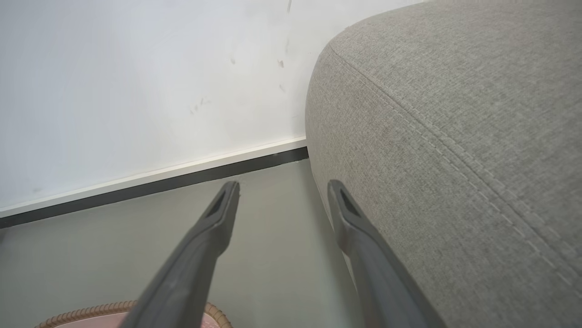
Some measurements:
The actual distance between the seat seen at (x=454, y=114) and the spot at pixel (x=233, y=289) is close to 40.8 cm.
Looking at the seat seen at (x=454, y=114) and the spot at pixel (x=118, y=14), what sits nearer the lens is the seat seen at (x=454, y=114).
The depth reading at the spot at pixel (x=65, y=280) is 43.9 cm.
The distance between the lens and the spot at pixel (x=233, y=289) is 39.0 cm.
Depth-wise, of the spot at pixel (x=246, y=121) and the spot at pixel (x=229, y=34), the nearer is the spot at pixel (x=229, y=34).
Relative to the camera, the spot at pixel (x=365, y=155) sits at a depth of 17.3 cm.
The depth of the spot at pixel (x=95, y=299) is 40.5 cm.
